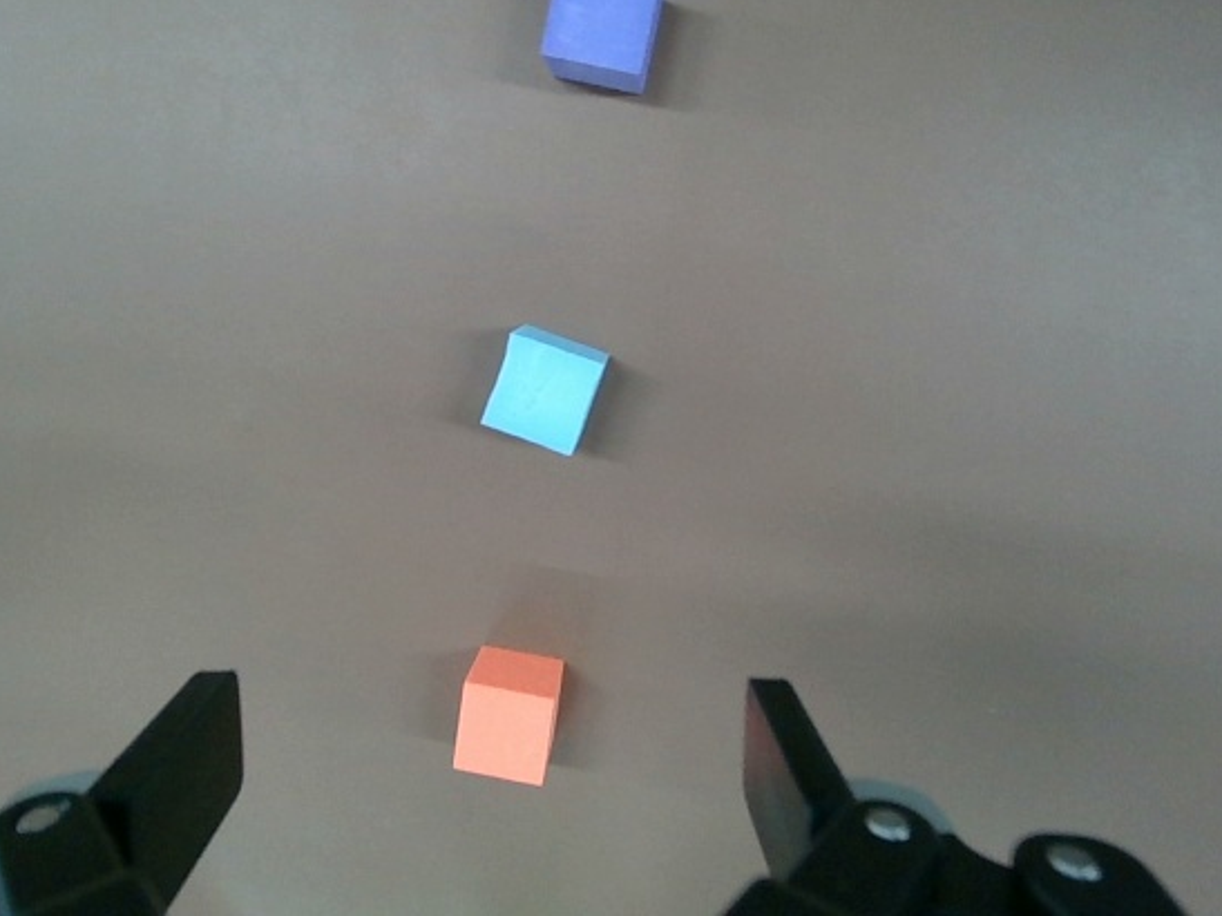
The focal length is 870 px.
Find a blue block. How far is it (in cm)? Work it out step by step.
Position in the image: (546, 392)
Edge pixels: (526, 442), (563, 339)
Apparent size = √((563 − 526)² + (442 − 339)²) = 109 px
True size ≈ 6.7 cm
Distance from the camera = focal length × true size / apparent size = 870 × 6.7 / 109 = 53.5 cm
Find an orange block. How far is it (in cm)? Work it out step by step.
Position in the image: (512, 716)
Edge pixels: (497, 777), (518, 652)
Apparent size = √((518 − 497)² + (777 − 652)²) = 127 px
True size ≈ 8.2 cm
Distance from the camera = focal length × true size / apparent size = 870 × 8.2 / 127 = 56.2 cm
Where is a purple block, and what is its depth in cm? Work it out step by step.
Position in the image: (604, 18)
Edge pixels: (549, 11), (656, 33)
Apparent size = √((656 − 549)² + (33 − 11)²) = 109 px
True size ≈ 6.3 cm
Distance from the camera = focal length × true size / apparent size = 870 × 6.3 / 109 = 50.3 cm
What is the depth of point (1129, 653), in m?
0.57
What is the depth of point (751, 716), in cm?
14.2
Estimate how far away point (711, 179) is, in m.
0.56
